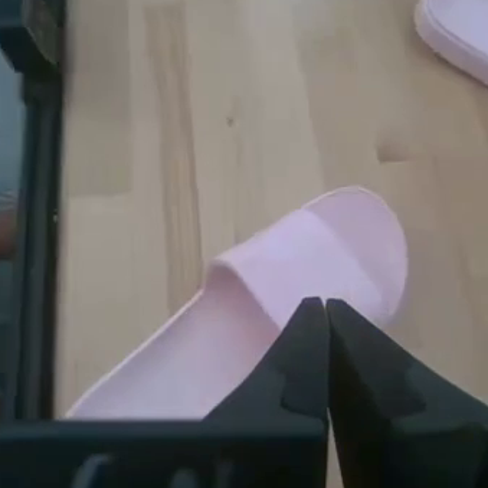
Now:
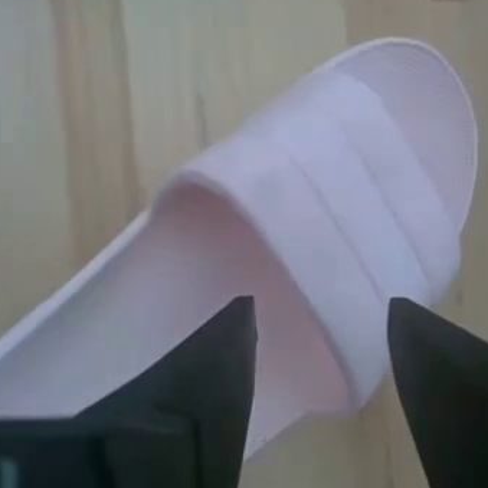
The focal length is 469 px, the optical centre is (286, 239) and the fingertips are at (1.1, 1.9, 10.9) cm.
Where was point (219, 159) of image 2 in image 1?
[235, 252]
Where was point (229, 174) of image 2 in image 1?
[238, 257]
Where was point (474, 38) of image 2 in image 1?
[415, 181]
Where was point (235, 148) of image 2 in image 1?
[243, 246]
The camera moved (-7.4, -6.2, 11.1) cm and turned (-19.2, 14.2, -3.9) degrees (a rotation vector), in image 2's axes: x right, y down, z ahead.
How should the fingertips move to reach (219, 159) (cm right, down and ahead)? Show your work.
Same point in image 1: (235, 252)
Lens distortion: small
Corrected for the turn = (235, 252) rotated by (19.2, -14.2, 3.9) degrees = (109, 77)
Parallax in x = 109 - 219 = -110 px
Pixels from centre = 109 - 286 = -177 px
Depth = (focal length × move right - pixels from centre × move ahead) / parallax = (469 × (-7.4) - (-177) × 11.1) / (-110) = (-3470.6 - (-1964.7)) / (-110) = -1505.9 / (-110) = 13.7 cm
Right of the camera = (x - centre x) × depth / focal length = (219 - 286) × 13.7 / 469 = -2.0 cm
Down from the camera = (y - centre y) × depth / focal length = (159 - 239) × 13.7 / 469 = -2.3 cm
From the fingertips = (right, down, depth) - fingertips = (-2.0, -2.3, 13.7) - (1.1, 1.9, 10.9) = (-3.1, -4.2, 2.8) cm
Between the fingers? no
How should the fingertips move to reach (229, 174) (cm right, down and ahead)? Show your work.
Same point in image 1: (238, 257)
Lens distortion: small
Corrected for the turn = (238, 257) rotated by (19.2, -14.2, 3.9) degrees = (113, 83)
Parallax in x = 113 - 229 = -116 px
Pixels from centre = 113 - 286 = -173 px
Depth = (focal length × move right - pixels from centre × move ahead) / parallax = (469 × (-7.4) - (-173) × 11.1) / (-116) = (-3470.6 - (-1920.3)) / (-116) = -1550.3 / (-116) = 13.4 cm
Right of the camera = (x - centre x) × depth / focal length = (229 - 286) × 13.4 / 469 = -1.6 cm
Down from the camera = (y - centre y) × depth / focal length = (174 - 239) × 13.4 / 469 = -1.9 cm
From the fingertips = (right, down, depth) - fingertips = (-1.6, -1.9, 13.4) - (1.1, 1.9, 10.9) = (-2.7, -3.8, 2.5) cm
Between the fingers? no
